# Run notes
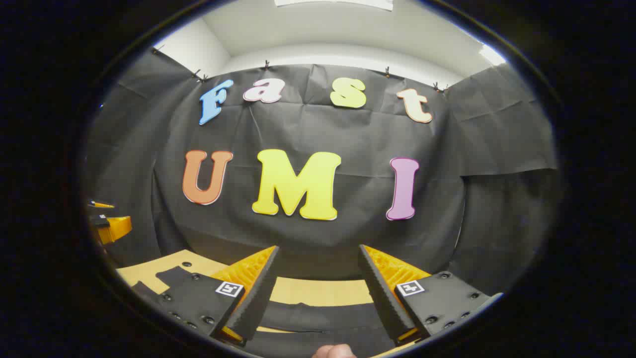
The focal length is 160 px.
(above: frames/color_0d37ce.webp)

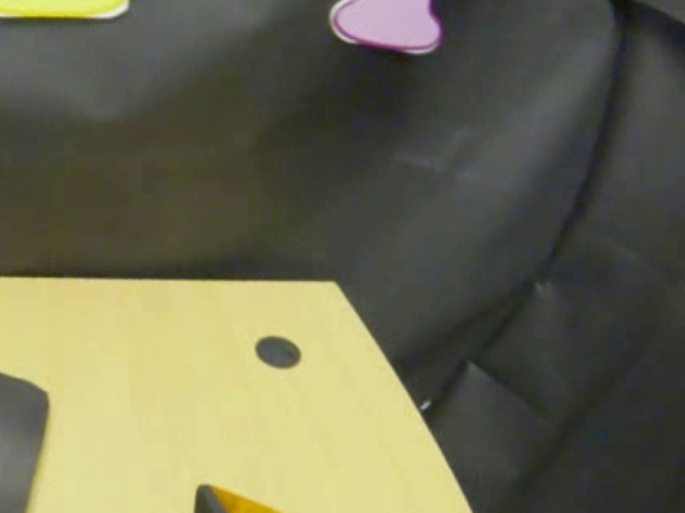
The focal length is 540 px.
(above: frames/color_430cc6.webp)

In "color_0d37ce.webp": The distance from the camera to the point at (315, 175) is 653 mm.
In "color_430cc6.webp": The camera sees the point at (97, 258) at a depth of 612 mm.
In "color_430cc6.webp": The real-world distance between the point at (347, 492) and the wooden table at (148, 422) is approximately 217 mm.
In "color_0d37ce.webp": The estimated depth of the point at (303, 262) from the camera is 626 mm.
